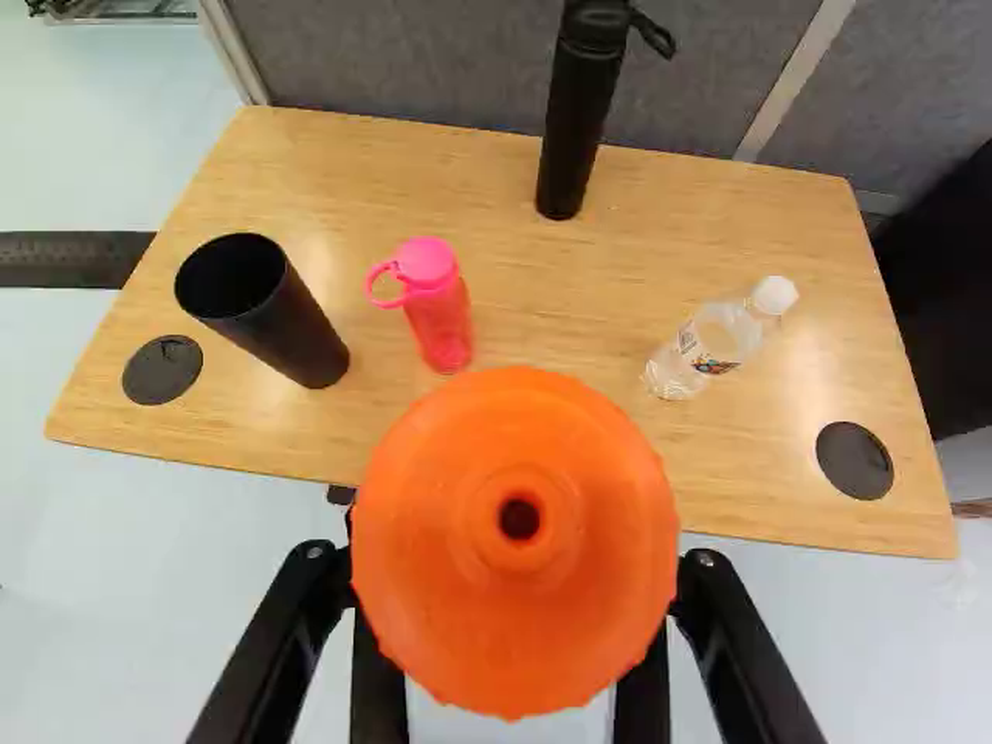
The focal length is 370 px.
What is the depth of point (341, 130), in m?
0.618
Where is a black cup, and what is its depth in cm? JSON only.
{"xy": [239, 285], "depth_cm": 34.8}
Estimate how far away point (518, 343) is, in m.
0.471
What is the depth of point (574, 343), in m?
0.473
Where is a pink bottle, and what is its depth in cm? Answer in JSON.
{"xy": [425, 264], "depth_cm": 30.3}
